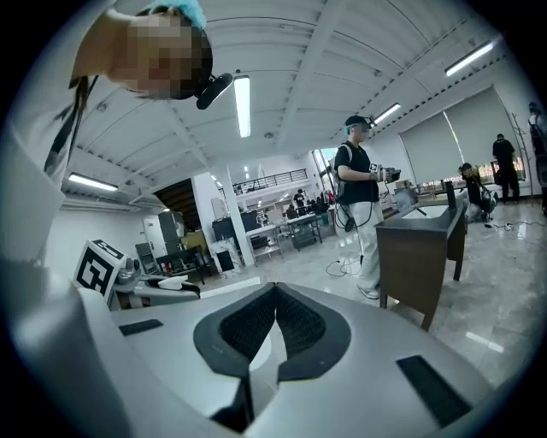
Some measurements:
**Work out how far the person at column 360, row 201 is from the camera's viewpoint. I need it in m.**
0.977 metres.

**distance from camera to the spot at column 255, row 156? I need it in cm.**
320.2 centimetres.

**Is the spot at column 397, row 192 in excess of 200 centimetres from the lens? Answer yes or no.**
Yes.

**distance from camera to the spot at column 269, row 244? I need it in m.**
3.540 metres.

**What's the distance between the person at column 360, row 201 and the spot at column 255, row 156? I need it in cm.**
300.0 centimetres.

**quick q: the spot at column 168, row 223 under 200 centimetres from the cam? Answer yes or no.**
No.

